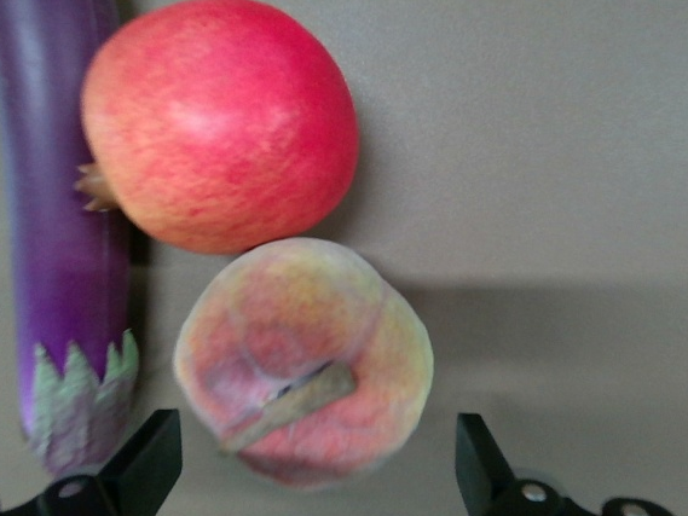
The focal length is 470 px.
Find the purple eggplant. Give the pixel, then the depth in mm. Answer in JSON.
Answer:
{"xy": [61, 202], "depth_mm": 154}

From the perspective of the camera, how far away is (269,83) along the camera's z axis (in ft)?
0.387

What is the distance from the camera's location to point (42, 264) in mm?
157

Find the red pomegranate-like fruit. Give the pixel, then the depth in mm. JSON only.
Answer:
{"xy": [224, 122], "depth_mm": 116}

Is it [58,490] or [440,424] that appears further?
[440,424]

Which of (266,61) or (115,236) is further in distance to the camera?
(115,236)

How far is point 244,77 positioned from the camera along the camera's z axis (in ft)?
0.382

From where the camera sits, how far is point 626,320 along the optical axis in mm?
180

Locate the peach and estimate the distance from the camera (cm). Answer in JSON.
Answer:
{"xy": [302, 359], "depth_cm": 12.0}

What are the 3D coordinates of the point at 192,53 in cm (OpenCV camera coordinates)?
(-3.7, -5.1, 11.5)

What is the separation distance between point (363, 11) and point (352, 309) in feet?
0.398

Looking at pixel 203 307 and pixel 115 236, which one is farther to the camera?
pixel 115 236

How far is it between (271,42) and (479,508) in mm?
131

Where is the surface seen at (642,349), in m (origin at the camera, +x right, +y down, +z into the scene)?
(0.117, 0.036, 0.180)

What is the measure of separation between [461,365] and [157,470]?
0.376 feet

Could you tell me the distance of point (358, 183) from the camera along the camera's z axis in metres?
0.184

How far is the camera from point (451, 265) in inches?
7.23

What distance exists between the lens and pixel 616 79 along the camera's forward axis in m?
0.171

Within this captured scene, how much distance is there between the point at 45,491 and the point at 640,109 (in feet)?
0.719

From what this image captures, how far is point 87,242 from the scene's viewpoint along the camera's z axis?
159 mm
